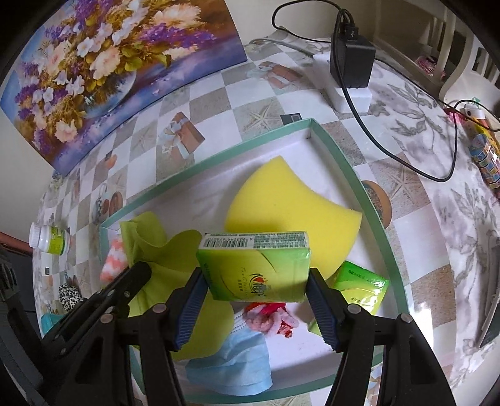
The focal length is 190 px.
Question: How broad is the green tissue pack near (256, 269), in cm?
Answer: 6.2 cm

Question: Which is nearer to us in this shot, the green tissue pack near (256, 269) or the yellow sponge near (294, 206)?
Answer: the green tissue pack

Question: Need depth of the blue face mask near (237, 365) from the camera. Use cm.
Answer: 12.2 cm

